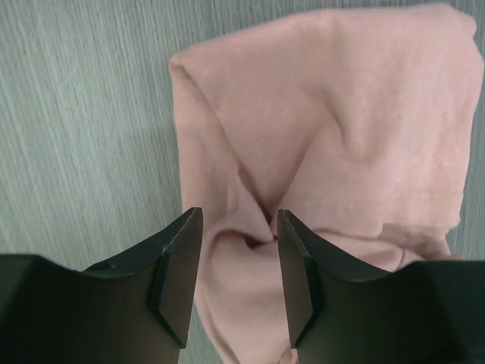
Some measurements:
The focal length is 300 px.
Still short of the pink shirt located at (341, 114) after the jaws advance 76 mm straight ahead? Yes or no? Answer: No
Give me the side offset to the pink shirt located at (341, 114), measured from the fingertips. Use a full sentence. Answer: The left/right gap between the gripper fingers and the pink shirt located at (341, 114) measures 5.9 cm right.
